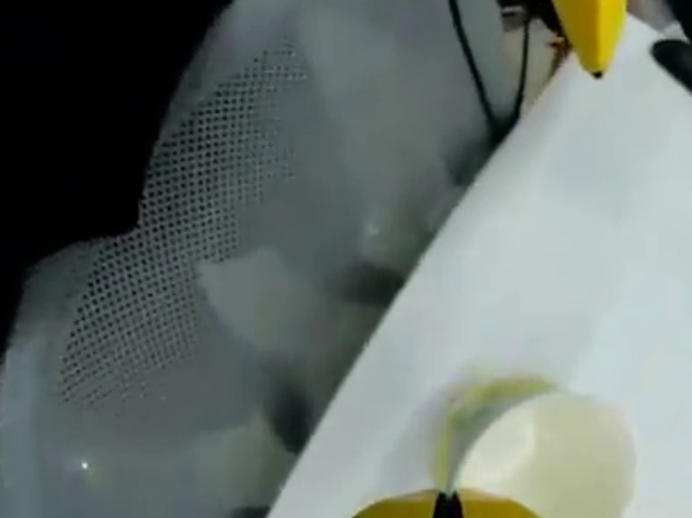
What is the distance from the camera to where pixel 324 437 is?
0.210 m

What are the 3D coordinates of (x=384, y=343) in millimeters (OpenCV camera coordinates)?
(23, 51, 223)

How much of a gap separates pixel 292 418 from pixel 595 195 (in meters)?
0.270

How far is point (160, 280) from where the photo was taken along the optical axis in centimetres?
16.0

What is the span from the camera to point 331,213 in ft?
0.705

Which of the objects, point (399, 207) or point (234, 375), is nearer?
point (234, 375)

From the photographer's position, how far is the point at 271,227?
0.194 meters

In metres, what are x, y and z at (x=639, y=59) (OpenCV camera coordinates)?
(0.295, -0.247, 0.280)

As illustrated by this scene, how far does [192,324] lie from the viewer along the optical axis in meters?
0.177

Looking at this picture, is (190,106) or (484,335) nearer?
(190,106)

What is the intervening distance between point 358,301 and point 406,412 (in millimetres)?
79

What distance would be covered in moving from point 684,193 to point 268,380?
1.169 ft

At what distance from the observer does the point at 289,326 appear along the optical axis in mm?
219

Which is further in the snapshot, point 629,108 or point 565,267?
point 629,108

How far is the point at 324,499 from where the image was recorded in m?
0.197

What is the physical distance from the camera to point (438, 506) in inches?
3.46

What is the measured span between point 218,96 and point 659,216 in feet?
1.005
